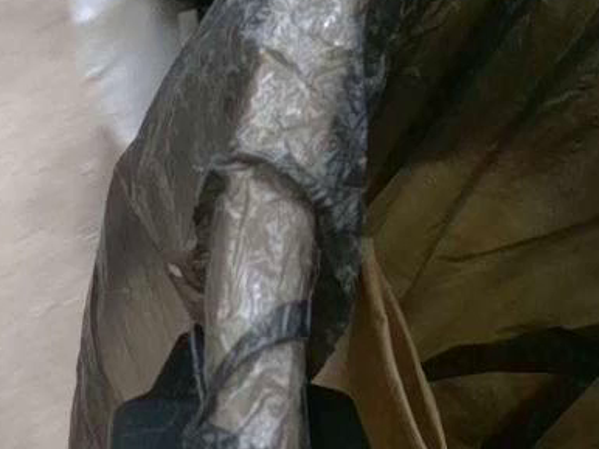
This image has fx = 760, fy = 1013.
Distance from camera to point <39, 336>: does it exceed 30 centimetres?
yes
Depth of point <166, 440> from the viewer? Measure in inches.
Estimated at 4.8 inches.
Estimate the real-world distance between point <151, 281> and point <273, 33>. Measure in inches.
About 2.3 inches, straight-line.
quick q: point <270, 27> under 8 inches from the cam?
yes
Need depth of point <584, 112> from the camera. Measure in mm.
Maybe 238 millimetres.
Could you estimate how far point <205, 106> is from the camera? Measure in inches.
That's 5.3 inches.
